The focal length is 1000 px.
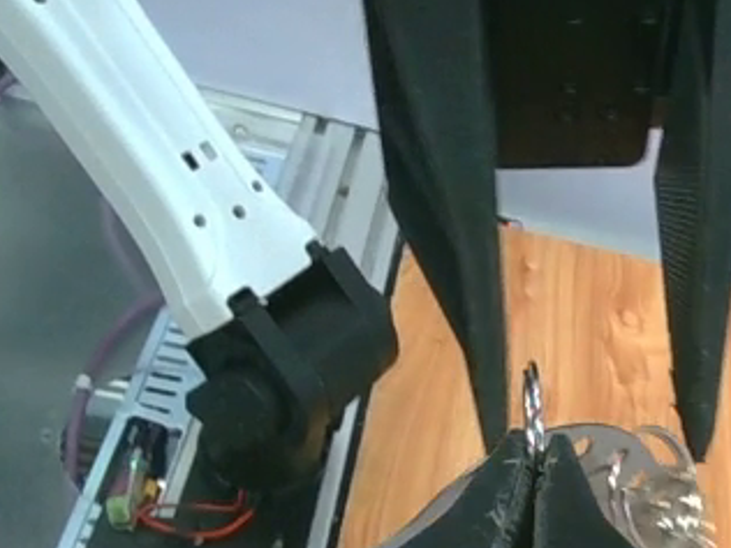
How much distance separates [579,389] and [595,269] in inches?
4.66

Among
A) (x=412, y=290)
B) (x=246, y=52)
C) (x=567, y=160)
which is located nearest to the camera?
(x=567, y=160)

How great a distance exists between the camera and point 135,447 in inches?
22.76

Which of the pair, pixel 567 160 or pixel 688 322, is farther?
pixel 567 160

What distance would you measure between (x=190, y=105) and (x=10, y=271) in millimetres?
239

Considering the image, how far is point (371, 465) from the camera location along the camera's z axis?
23.14 inches

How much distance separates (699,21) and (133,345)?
502 millimetres

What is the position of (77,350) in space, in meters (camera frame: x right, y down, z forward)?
(-0.161, 0.045, 0.619)

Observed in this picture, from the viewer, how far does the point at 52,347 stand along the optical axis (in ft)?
2.029

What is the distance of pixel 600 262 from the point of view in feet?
2.398

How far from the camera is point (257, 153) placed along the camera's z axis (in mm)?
754

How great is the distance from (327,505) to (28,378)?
0.181m

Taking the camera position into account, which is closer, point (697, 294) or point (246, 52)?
point (697, 294)

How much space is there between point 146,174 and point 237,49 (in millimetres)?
338

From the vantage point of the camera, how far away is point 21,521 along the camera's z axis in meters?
0.541

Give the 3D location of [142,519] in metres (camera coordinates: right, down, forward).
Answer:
(-0.112, 0.128, 0.543)

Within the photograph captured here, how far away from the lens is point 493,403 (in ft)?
0.583

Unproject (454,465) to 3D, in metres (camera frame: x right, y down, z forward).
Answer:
(0.055, 0.115, 0.594)

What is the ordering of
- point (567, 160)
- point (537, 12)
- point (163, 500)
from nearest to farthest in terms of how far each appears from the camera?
point (537, 12)
point (567, 160)
point (163, 500)

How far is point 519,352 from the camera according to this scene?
65.9 centimetres

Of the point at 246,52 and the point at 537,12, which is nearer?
the point at 537,12

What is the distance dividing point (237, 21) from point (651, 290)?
0.355 m

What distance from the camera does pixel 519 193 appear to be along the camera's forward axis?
2.551 ft
